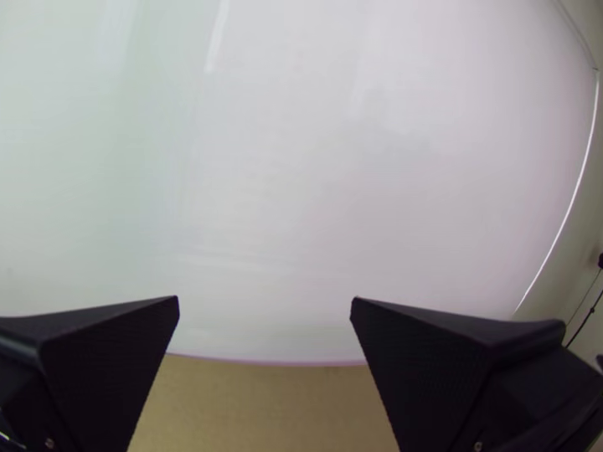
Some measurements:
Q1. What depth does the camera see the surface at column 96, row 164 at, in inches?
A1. 14.5 inches

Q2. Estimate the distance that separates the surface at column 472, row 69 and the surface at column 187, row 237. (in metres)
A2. 0.632 metres

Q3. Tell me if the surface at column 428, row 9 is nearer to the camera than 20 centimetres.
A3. no

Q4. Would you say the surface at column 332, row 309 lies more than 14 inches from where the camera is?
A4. yes

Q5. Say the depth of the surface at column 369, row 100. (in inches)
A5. 17.0 inches

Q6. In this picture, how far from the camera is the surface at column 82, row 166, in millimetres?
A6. 361 millimetres

